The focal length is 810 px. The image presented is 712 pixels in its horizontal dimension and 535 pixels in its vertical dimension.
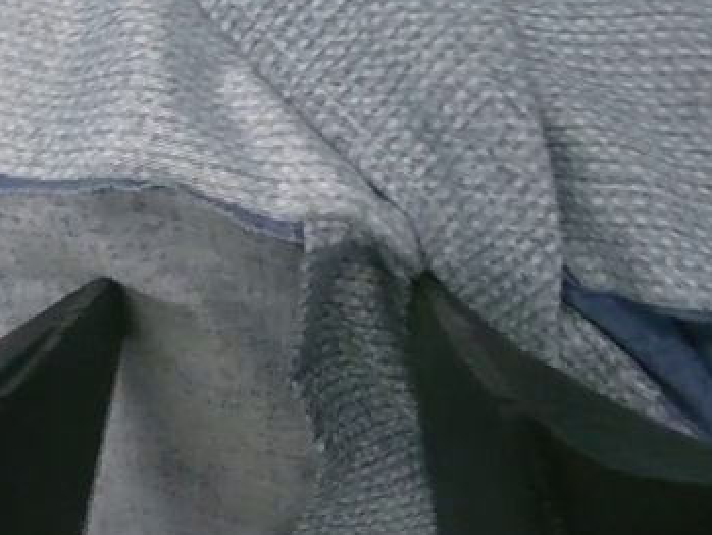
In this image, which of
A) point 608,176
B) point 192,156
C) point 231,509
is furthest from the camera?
point 231,509

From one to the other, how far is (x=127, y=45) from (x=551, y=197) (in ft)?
0.253

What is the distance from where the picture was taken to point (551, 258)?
13.9 centimetres

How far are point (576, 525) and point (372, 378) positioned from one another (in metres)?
0.083

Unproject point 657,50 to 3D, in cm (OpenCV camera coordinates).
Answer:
(5.7, -4.1, 15.3)

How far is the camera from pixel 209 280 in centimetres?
13.8

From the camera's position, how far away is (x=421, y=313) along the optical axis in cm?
13.4

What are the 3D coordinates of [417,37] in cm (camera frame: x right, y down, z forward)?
(1.1, -4.0, 13.9)

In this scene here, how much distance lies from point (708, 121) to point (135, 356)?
11.6 centimetres

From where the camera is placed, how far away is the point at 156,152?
0.124m

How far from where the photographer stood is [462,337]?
11.3 cm

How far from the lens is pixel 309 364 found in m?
0.143

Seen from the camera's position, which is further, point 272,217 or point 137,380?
point 137,380

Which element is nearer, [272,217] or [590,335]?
[272,217]

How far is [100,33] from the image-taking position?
136 mm

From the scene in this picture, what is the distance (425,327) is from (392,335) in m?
0.015

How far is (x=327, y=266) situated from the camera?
0.436ft

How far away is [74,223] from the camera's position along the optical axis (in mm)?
133

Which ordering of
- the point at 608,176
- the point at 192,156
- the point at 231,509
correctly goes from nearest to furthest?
1. the point at 192,156
2. the point at 608,176
3. the point at 231,509

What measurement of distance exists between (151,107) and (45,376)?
0.156 ft

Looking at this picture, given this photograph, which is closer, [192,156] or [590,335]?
[192,156]

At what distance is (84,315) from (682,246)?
0.102 metres

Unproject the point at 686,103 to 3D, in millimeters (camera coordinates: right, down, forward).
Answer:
(62, -31, 153)
